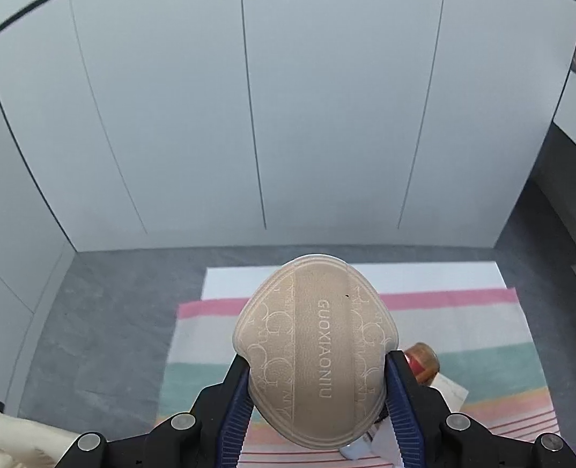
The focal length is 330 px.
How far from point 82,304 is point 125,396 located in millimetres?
448

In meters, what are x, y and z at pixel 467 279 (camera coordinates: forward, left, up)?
(0.520, -0.318, -0.075)

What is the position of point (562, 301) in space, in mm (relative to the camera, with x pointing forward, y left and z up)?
(947, -1076, -231)

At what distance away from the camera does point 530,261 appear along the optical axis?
3.608ft

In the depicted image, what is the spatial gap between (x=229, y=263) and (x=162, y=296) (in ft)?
0.89

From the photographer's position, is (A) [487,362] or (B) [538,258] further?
(B) [538,258]

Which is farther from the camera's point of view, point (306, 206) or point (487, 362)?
point (306, 206)

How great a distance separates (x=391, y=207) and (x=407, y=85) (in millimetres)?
427

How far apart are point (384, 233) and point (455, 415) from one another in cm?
111.2

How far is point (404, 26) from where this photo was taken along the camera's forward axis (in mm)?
646

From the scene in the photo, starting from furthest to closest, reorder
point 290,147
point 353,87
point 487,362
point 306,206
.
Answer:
point 306,206
point 290,147
point 353,87
point 487,362

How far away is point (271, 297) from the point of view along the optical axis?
113 mm

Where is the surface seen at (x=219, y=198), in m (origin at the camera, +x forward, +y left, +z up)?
(1.067, 0.224, 0.118)

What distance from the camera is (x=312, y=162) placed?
0.96 meters

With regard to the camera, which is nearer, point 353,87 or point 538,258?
point 353,87

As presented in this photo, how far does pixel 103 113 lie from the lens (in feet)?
2.73

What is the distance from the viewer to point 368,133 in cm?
87.3

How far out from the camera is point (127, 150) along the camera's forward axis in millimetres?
929

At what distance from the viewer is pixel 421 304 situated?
0.49m

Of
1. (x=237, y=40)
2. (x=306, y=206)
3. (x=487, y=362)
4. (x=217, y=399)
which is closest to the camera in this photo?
(x=217, y=399)

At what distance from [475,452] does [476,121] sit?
0.97 metres

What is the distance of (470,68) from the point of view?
693 millimetres

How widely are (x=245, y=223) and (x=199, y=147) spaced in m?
0.33
